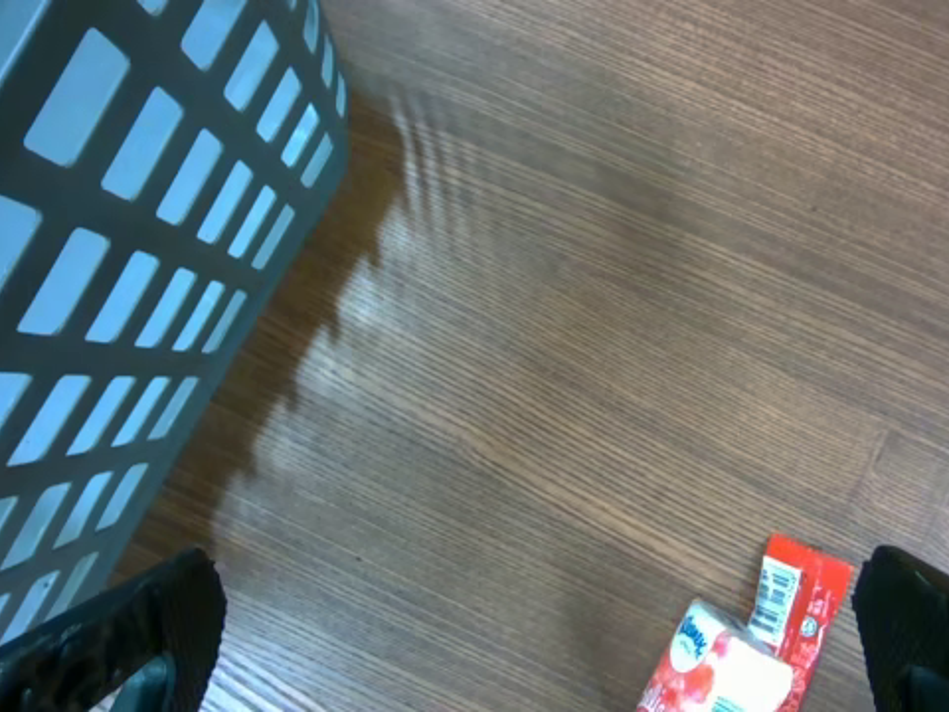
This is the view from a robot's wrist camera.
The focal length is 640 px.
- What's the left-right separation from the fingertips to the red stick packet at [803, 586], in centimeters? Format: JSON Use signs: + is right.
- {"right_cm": 11.0}
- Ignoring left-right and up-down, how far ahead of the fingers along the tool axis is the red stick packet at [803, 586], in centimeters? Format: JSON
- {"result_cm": 12.9}
